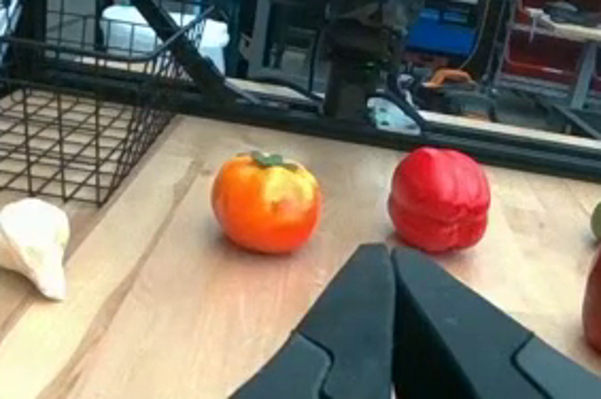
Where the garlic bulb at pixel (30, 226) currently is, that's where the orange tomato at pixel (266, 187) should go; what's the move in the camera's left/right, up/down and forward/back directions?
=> left by 0.133 m, down by 0.020 m, back by 0.067 m
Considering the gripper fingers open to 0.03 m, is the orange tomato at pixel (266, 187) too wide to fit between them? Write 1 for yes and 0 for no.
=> 1
